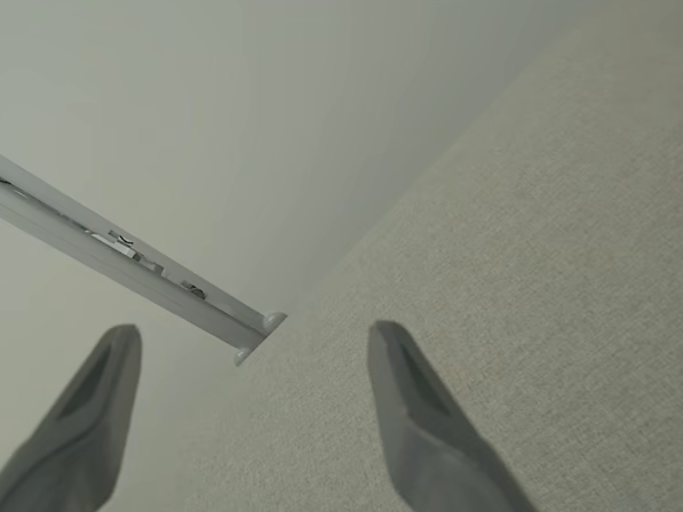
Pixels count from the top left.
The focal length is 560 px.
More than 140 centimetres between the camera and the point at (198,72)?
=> No
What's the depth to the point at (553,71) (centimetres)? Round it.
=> 42 centimetres
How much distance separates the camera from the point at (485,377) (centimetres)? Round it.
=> 29 centimetres
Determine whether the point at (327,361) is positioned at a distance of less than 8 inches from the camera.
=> No
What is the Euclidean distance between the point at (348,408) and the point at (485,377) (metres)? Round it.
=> 0.10 metres
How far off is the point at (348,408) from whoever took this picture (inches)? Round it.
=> 14 inches
